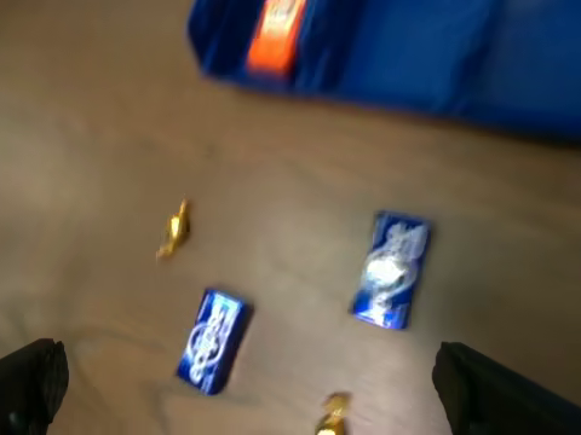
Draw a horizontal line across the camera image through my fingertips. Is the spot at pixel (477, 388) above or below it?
Below
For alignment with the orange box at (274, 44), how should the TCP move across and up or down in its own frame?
Right by 10 millimeters / up by 50 millimeters
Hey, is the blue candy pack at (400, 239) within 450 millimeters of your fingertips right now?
Yes
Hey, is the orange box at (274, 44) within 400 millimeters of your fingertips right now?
Yes
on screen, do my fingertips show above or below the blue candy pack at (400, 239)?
Below
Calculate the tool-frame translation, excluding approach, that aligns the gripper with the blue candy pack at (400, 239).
Right by 93 millimeters / down by 61 millimeters
